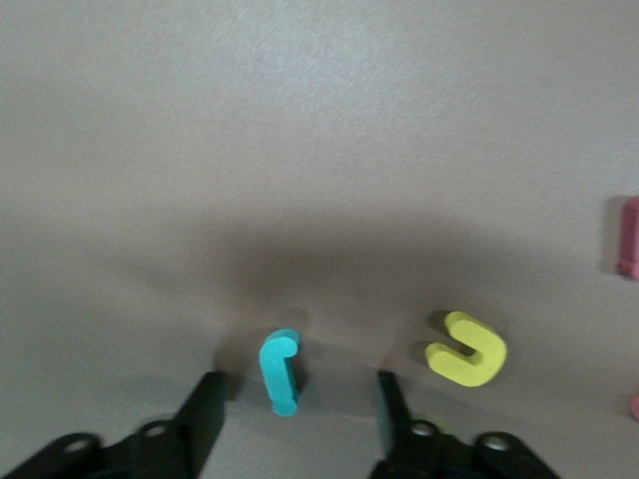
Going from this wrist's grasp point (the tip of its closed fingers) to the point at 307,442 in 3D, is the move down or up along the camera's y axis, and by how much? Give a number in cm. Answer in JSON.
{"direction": "down", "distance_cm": 1.9}

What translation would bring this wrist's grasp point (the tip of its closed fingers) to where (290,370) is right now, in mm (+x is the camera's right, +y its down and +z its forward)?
(-2, -14, -18)

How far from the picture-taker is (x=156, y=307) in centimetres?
14.8

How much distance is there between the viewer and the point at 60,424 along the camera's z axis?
6.34 inches

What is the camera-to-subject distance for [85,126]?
134 mm

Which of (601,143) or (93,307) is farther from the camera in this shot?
(93,307)

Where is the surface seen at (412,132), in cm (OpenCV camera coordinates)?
(3.0, -3.8, 13.0)

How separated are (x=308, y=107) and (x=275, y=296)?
0.068 metres

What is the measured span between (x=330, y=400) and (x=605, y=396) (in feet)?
0.347

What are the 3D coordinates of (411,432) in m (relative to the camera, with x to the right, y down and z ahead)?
(0.026, 0.054, 0.111)

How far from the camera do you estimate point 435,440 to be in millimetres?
108

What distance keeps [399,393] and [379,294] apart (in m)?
0.035

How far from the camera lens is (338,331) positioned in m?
0.147

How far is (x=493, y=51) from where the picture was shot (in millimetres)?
123

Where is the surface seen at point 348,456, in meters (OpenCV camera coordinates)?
(0.011, 0.088, 0.159)

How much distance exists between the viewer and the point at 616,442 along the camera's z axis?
152mm

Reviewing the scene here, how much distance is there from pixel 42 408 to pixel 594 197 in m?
0.228

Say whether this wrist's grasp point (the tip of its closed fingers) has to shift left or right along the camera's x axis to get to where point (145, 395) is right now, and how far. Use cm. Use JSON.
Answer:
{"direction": "left", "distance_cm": 6.2}

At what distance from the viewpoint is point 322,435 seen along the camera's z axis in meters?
0.157

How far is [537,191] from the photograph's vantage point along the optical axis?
0.433 ft

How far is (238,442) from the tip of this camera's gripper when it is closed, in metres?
0.032

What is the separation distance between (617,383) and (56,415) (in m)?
0.225

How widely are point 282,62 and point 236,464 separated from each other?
15.8cm

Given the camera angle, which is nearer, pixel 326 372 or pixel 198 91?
pixel 198 91
